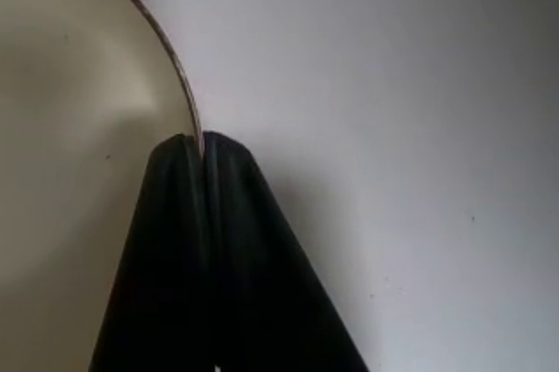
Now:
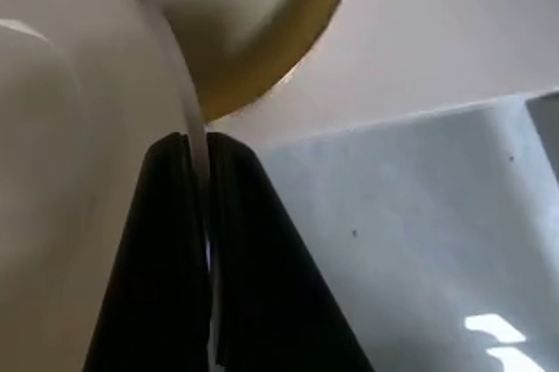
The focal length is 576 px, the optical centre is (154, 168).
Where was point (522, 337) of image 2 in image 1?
out of view
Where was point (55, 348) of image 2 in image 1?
out of view
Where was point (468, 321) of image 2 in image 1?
out of view
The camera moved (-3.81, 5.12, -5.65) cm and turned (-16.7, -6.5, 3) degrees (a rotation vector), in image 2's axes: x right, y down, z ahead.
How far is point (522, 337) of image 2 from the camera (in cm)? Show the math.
In image 1: out of view, so can't triangulate
Estimated depth ≈ 57.3 cm
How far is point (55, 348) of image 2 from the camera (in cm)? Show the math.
In image 1: out of view, so can't triangulate
Estimated depth ≈ 16.5 cm
